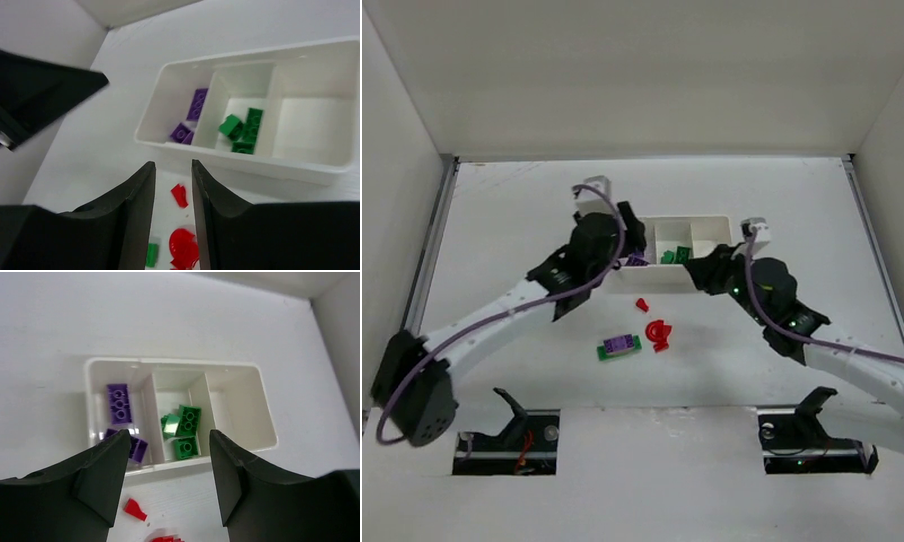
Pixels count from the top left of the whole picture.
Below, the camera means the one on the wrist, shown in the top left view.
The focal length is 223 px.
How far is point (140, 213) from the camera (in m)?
0.102
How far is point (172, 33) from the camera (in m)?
0.561
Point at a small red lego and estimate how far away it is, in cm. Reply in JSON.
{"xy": [178, 195], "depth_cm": 34.0}
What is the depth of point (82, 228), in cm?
4.5
